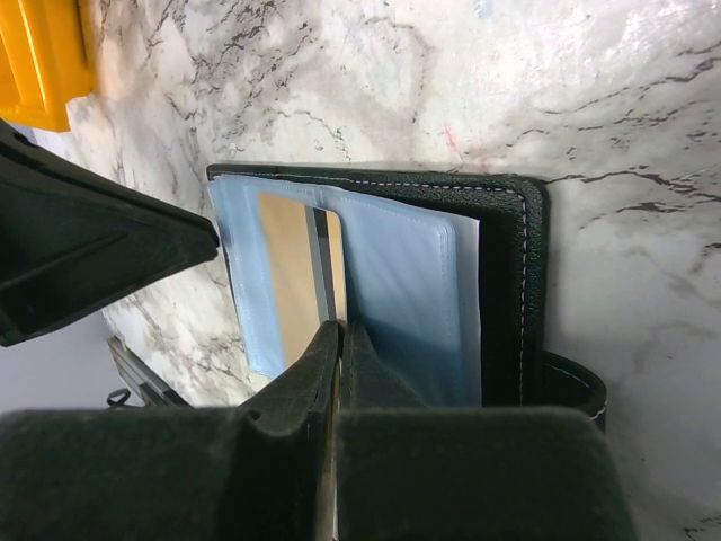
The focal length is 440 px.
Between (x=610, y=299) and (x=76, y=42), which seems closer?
(x=610, y=299)

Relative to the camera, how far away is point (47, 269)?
0.166 m

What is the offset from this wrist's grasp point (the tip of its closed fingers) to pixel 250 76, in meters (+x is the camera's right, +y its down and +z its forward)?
(-0.034, -0.090, 0.008)

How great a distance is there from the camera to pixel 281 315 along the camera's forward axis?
186 millimetres

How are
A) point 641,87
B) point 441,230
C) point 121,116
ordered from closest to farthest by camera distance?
point 641,87
point 441,230
point 121,116

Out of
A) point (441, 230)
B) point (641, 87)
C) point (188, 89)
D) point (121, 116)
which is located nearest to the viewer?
point (641, 87)

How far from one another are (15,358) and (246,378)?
59.1 cm

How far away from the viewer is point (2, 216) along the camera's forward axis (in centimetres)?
15.7

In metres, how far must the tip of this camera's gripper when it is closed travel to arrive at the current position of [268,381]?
0.113

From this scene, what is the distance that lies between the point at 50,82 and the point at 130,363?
474 mm

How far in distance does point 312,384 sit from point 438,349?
34 millimetres

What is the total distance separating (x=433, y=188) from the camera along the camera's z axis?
0.107 meters

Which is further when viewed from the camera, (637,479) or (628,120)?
(637,479)

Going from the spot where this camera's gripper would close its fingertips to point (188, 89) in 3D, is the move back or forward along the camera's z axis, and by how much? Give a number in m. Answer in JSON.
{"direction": "forward", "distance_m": 0.049}

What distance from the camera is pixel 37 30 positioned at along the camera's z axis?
0.824ft

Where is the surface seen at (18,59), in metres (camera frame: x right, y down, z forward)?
(-0.207, -0.128, 0.263)

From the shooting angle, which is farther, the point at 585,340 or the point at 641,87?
the point at 585,340

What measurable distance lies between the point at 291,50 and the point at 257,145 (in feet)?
0.141

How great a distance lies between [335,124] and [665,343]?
100 mm

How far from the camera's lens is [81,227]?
0.168m

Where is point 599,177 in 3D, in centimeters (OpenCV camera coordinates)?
(4.4, -1.8, 8.2)

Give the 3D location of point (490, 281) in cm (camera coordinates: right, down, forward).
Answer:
(2.9, 0.2, 10.0)

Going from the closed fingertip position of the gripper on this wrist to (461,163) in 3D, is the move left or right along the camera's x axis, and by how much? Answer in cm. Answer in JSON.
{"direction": "right", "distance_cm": 2.9}

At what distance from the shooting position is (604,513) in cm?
2.9

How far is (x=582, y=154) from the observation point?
0.083m

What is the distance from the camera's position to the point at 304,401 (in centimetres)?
8.1

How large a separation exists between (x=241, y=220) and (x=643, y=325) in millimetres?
147
